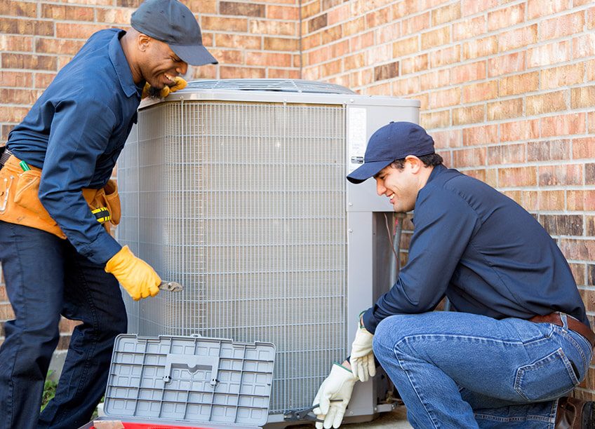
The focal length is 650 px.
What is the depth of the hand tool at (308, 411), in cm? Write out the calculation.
Edge pixels: (283, 414), (343, 401)
Actual span across the line of sight ≈ 25.2 cm
Span in pixels = sqrt((343 - 283)^2 + (414 - 401)^2) = 61 px
Distance from the camera = focal length * actual span / span in pixels = 650 * 25.2 / 61 = 268.5 cm
